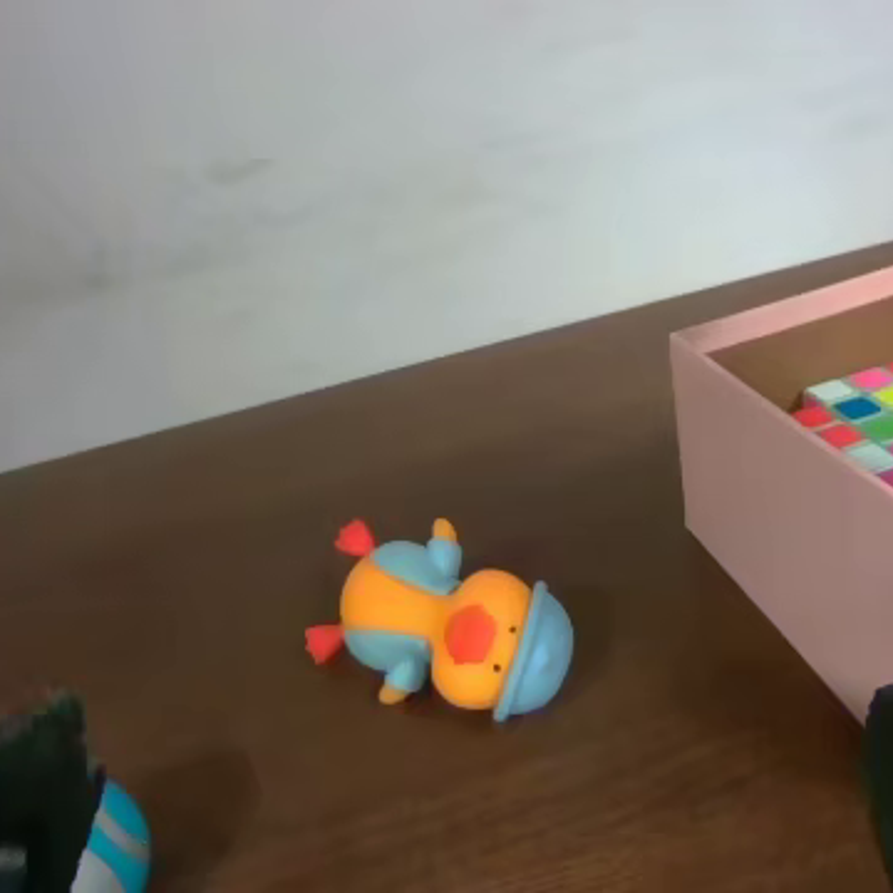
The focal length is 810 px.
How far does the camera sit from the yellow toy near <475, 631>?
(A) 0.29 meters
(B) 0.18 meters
(A) 0.29 meters

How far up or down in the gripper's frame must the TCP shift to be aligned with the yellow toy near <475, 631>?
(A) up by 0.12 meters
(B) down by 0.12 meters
(B) down by 0.12 meters

